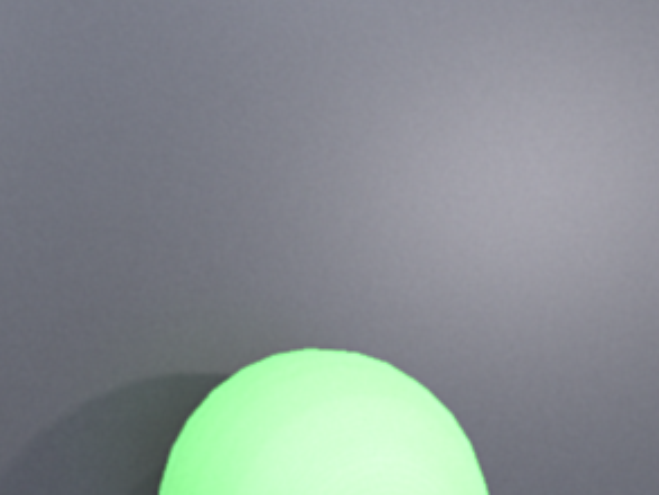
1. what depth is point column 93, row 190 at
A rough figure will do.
Roughly 20 cm from the viewpoint.
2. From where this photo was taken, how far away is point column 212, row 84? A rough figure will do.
Point column 212, row 84 sits about 21 cm away.
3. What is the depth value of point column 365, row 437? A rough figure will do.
The camera is 15 cm from point column 365, row 437.
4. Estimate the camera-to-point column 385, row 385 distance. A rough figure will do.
I'd say 17 cm.
